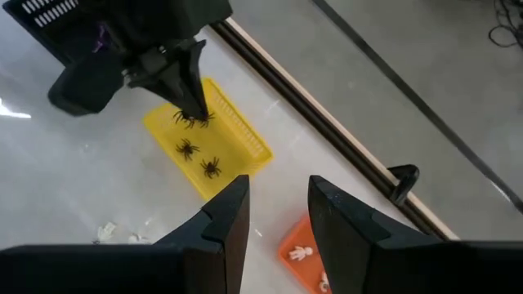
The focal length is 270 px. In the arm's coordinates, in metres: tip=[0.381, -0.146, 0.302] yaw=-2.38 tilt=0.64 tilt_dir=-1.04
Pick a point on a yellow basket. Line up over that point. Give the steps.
Yellow basket: pixel (227, 141)
Going straight down, the gripper lands at: (231, 211)
Error right in the image ≈ -0.009 m
Error up in the image ≈ 0.105 m
Image right, in the arm's axes = (cos(yaw), sin(yaw)) = (cos(-2.38), sin(-2.38)) = (-0.724, -0.690)
Image up, in the arm's axes = (-sin(yaw), cos(yaw)) = (0.690, -0.724)
Move = error right · image right + error up · image up = -0.009 · (-0.724, -0.690) + 0.105 · (0.690, -0.724) = (0.079, -0.070) m
Goal = tip + move = (0.381, -0.146) + (0.079, -0.070) = (0.460, -0.216) m
Length of the move = √(0.079² + (-0.070)²) = 0.106 m
Lined up already (within 0.02 m)? 0.106 ≥ 0.02, so no
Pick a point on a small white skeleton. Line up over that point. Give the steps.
Small white skeleton: pixel (300, 252)
Going straight down, the gripper lands at: (231, 211)
Error right in the image ≈ 0.105 m
Error up in the image ≈ -0.060 m
Image right, in the arm's axes = (cos(yaw), sin(yaw)) = (cos(-2.38), sin(-2.38)) = (-0.724, -0.690)
Image up, in the arm's axes = (-sin(yaw), cos(yaw)) = (0.690, -0.724)
Move = error right · image right + error up · image up = 0.105 · (-0.724, -0.690) + (-0.060) · (0.690, -0.724) = (-0.117, -0.029) m
Goal = tip + move = (0.381, -0.146) + (-0.117, -0.029) = (0.264, -0.175) m
Length of the move = √((-0.117)² + (-0.029)²) = 0.121 m
Lined up already (within 0.02 m)? 0.121 ≥ 0.02, so no
